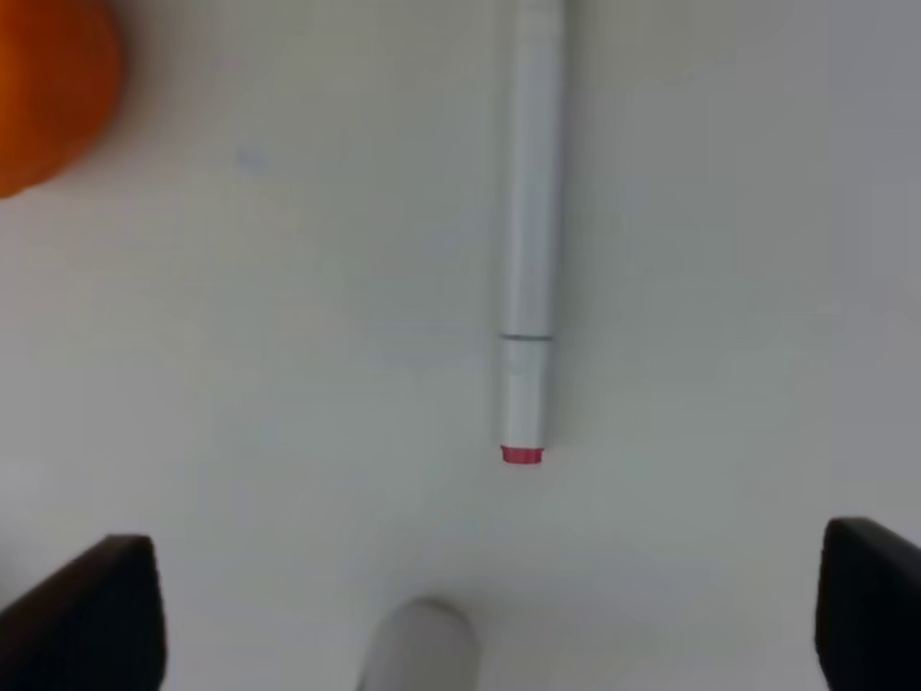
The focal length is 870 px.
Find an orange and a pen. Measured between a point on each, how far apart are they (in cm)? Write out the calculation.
Orange: pixel (43, 87), depth ≈ 20.7 cm
Pen: pixel (531, 232), depth ≈ 25.0 cm
Difference in the image plane ≈ 12.0 cm
Depth difference = 25.0 − 20.7 = 4.3 cm
Distance = √(difference in the image plane² + depth difference²) = √(12.0² + 4.3²) = 12.7 cm
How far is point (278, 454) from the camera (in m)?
0.27
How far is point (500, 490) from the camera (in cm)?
27.2
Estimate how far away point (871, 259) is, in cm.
26.2
